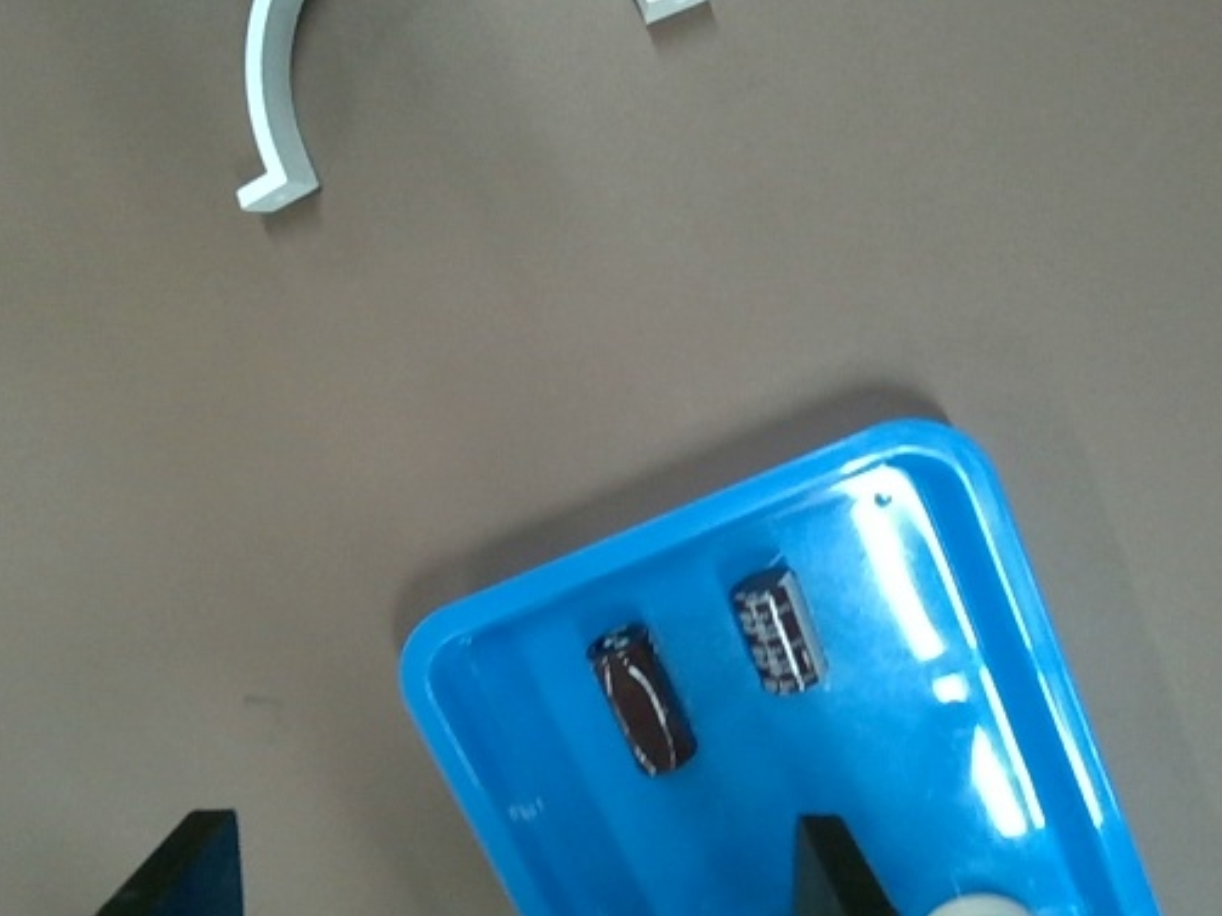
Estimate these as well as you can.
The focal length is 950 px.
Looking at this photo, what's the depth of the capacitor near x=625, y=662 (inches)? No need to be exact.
16
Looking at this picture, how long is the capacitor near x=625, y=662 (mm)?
66
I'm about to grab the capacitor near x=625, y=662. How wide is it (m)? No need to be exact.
0.03
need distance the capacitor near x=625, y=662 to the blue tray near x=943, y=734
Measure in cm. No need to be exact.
15
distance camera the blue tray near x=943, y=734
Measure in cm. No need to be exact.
43
